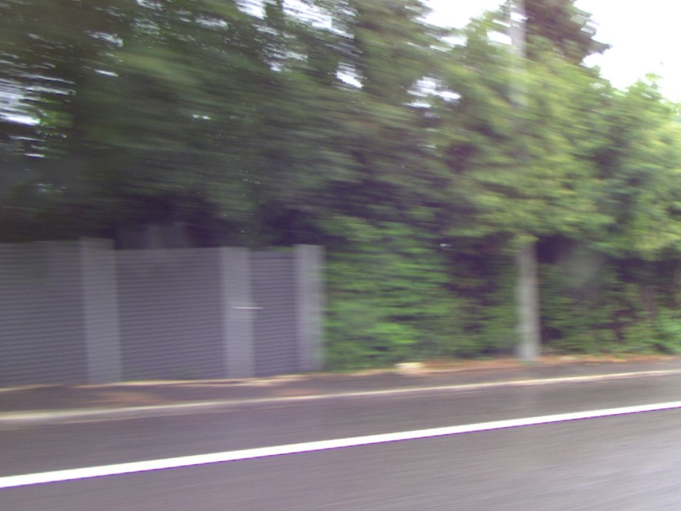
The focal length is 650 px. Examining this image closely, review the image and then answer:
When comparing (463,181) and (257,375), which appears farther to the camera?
(463,181)

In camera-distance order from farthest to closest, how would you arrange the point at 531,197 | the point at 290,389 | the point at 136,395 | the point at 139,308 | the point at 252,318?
the point at 531,197 → the point at 252,318 → the point at 139,308 → the point at 290,389 → the point at 136,395

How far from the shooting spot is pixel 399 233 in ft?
33.6

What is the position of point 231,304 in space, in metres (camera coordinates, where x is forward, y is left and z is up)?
(9.49, 1.56, -0.69)

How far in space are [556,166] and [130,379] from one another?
7.90 m

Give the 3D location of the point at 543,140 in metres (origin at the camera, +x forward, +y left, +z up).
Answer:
(10.84, -3.45, 1.87)

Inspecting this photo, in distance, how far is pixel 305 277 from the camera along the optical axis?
991cm

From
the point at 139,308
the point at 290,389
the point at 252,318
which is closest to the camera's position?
the point at 290,389

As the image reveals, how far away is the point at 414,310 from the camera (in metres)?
10.9

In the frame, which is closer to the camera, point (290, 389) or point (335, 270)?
point (290, 389)

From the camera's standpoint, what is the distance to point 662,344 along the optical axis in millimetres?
13914

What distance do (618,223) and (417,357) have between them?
4.74 meters

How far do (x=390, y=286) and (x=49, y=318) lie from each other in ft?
16.1

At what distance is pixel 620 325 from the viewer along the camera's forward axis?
13511 millimetres

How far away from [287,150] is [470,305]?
485 centimetres

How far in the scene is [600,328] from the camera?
42.5 feet

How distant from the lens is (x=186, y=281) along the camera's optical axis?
9.12 meters

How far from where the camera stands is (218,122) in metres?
8.23

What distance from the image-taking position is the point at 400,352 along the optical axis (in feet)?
35.4

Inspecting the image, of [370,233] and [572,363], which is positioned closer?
[370,233]

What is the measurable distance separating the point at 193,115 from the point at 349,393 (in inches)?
152

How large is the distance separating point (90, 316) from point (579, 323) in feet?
29.8

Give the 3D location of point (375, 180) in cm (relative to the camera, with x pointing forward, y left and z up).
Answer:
(986, -55, 109)
